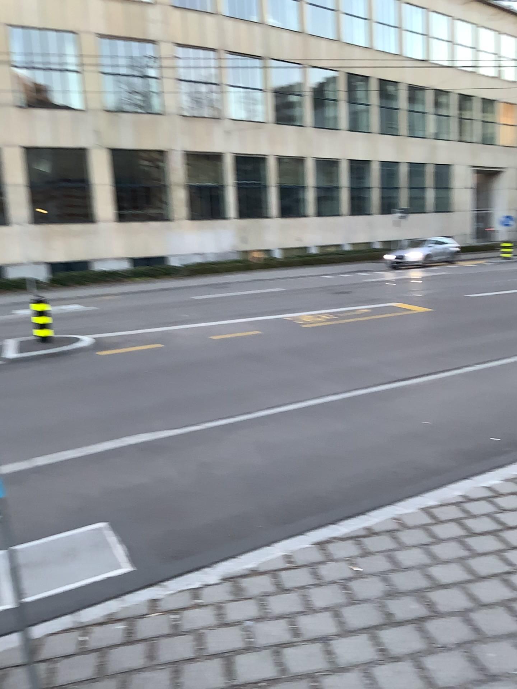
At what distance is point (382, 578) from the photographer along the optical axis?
8.87ft

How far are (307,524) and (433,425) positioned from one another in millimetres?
1972

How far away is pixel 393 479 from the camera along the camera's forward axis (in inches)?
151

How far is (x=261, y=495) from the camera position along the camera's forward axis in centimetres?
377

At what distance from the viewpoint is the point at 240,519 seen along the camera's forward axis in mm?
3445

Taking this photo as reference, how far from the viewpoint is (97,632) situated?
2.49 metres

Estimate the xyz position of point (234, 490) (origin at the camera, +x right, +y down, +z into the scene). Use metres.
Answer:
(-0.16, 1.04, 3.89)

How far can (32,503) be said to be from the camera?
12.8 ft

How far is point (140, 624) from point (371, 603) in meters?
1.03

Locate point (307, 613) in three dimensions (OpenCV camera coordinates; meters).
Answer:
(0.22, 1.21, 2.49)

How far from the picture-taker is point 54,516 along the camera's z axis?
368 centimetres

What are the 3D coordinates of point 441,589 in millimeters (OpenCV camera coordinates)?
(827, 1134, 2566)

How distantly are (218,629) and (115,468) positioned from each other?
226 cm

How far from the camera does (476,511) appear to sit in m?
3.27

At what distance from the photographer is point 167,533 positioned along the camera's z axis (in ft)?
11.0
